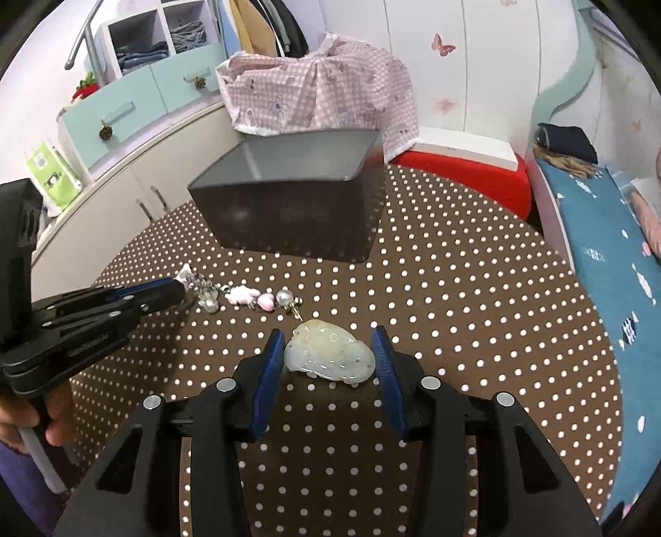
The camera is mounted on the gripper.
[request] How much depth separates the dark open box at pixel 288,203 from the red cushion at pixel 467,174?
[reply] Approx. 81.3 centimeters
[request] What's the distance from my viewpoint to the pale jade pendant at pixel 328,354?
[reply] Approx. 11.2 centimeters
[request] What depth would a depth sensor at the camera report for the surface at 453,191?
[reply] Approx. 22.3 centimeters
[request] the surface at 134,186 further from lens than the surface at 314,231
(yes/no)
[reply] Yes
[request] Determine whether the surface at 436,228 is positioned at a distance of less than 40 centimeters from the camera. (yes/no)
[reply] Yes
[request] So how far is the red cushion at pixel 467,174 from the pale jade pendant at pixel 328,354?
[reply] Approx. 118.4 centimeters
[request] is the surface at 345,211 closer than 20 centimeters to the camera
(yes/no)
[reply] Yes
